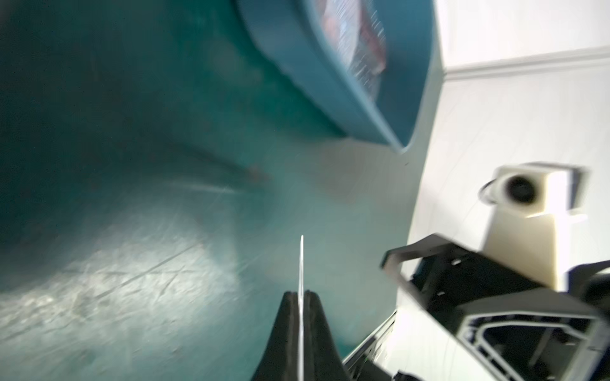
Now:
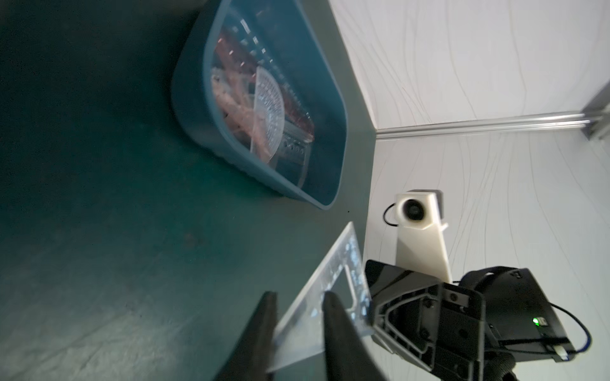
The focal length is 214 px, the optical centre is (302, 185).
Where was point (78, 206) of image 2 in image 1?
[139, 118]
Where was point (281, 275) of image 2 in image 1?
[339, 224]
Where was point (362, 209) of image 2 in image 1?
[419, 164]
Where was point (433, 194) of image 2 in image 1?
moved
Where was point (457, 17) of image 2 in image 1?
out of view
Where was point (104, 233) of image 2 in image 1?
[169, 155]
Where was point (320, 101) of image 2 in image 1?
[402, 11]
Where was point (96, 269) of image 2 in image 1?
[164, 195]
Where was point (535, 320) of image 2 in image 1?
moved
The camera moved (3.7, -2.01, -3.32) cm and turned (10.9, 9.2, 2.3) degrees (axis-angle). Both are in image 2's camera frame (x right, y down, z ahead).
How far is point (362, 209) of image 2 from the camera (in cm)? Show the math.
Same point in image 1: (419, 164)
Lens distortion: small
With the camera's turn undone = (419, 164) rotated by (-10.9, -9.2, -2.3) degrees = (377, 201)
Disparity in x = 377 - 362 = 15 px
Pixels from centre = 377 - 302 = 75 px
Depth = (focal length * move right - pixels from centre * move ahead) / disparity = (214 * 3.7 - 75 * (-3.32)) / 15 = (791.8 - (-249)) / 15 = 1040.8 / 15 = 69.4 cm
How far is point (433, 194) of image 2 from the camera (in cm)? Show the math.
Same point in image 1: it moved, so can't triangulate
Estimated depth ≈ 17.9 cm
